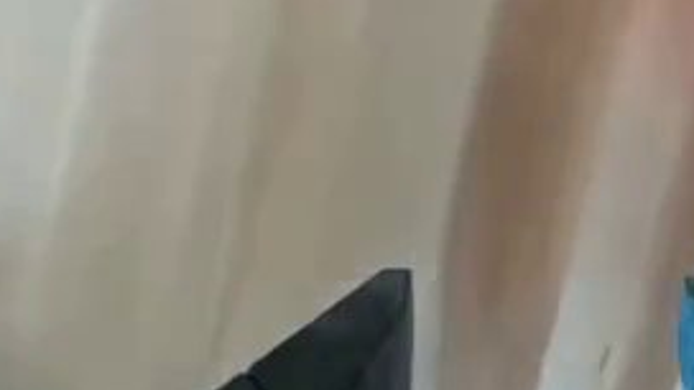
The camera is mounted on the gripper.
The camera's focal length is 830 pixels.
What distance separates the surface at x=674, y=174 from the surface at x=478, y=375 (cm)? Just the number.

9.5

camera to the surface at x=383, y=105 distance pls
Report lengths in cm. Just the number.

28.2

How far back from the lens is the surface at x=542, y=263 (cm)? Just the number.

27.2

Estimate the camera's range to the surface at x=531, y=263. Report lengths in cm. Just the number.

27.3

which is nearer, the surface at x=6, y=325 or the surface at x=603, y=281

surface at x=603, y=281

